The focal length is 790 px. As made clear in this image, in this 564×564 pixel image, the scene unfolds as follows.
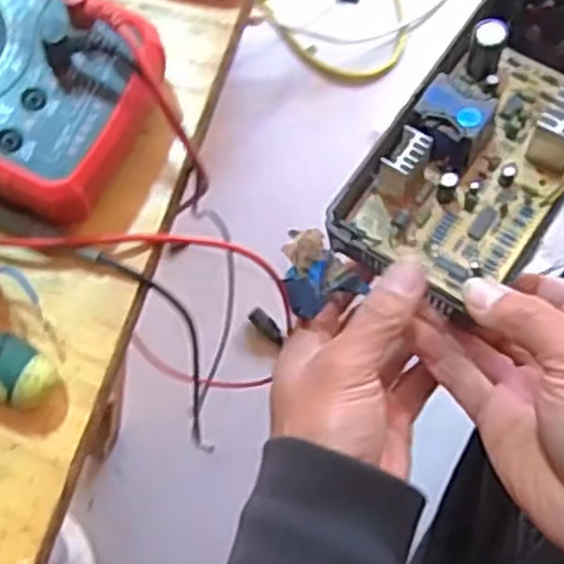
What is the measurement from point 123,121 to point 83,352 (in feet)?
0.30

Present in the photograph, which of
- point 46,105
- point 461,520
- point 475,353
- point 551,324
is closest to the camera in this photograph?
point 46,105

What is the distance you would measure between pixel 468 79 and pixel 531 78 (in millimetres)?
35

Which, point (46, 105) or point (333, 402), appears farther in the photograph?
point (333, 402)

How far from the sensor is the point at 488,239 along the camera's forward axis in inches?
16.76

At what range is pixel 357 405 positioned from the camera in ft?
1.21

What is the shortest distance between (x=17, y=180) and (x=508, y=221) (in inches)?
10.14

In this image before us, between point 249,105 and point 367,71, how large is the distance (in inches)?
5.82

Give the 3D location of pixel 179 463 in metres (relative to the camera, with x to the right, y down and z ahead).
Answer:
(-0.110, 0.193, 0.844)

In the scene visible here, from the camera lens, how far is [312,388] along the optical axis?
0.38m

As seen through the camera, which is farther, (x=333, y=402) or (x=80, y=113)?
(x=333, y=402)

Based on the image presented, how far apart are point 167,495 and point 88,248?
57.4 cm

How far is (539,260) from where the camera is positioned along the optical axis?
2.924 feet

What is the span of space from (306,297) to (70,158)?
0.508 feet

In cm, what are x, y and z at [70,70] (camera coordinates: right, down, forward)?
(-8.2, -8.2, 30.1)

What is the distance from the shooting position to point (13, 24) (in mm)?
301

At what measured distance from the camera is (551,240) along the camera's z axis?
2.935ft

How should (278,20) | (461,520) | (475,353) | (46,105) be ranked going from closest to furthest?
(46,105), (475,353), (461,520), (278,20)

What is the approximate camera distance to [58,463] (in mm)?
301

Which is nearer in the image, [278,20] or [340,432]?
[340,432]

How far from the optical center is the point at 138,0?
349 millimetres

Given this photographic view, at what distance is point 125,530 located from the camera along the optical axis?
0.82 metres

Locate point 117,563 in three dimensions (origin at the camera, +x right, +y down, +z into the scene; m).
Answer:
(-0.169, 0.287, 0.810)
